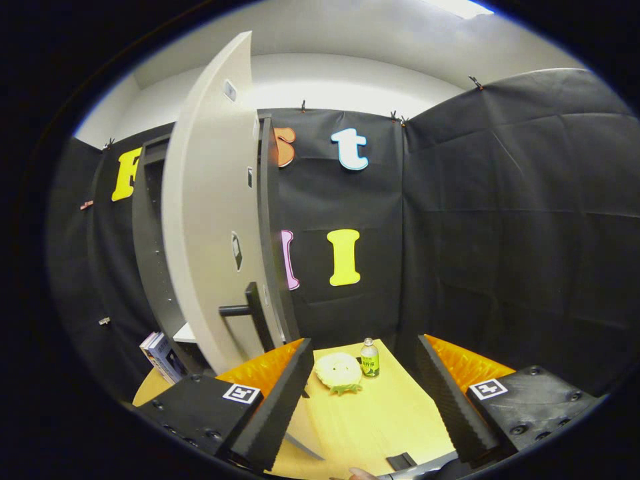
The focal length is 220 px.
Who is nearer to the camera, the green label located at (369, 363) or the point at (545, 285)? The point at (545, 285)
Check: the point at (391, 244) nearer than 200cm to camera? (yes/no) Yes
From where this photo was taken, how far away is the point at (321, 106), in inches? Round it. Approximately 40in
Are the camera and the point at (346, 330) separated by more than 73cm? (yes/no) Yes
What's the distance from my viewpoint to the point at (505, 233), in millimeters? Approximately 554mm
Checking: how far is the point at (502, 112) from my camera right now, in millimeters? Approximately 451mm
